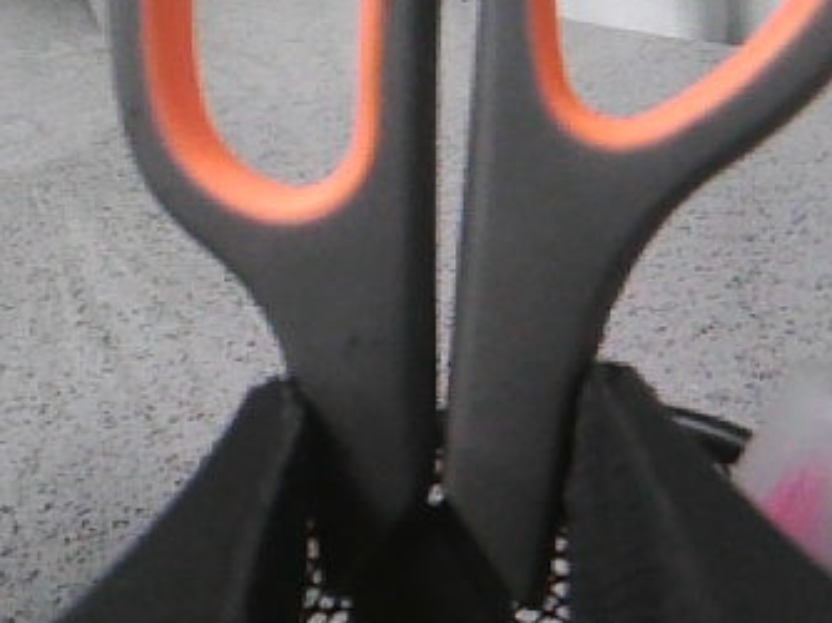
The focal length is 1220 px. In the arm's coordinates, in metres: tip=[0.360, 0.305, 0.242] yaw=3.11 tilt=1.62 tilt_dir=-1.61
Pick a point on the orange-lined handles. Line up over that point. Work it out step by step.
Orange-lined handles: pixel (384, 188)
Going straight down, the gripper lands at: (452, 467)
Error right in the picture ≈ 0.000 m
Error up in the picture ≈ -0.011 m (measured parallel to the ground, though from here the point appears above the landing spot)
Picture right, in the arm's axes = (cos(yaw), sin(yaw)) = (cos(3.11), sin(3.11)) = (-1.000, 0.032)
Picture up, in the arm's axes = (-sin(yaw), cos(yaw)) = (-0.032, -1.000)
Move = error right * picture right + error up * picture up = 0.000 * (-1.000, 0.032) + (-0.011) * (-0.032, -1.000) = (0.000, 0.011) m
Goal = tip + move = (0.360, 0.305) + (0.000, 0.011) = (0.360, 0.316) m
Distance to move = sqrt(0.000^2 + 0.011^2) = 0.011 m
Already lined up (within 0.02 m)? 0.011 < 0.02, so yes
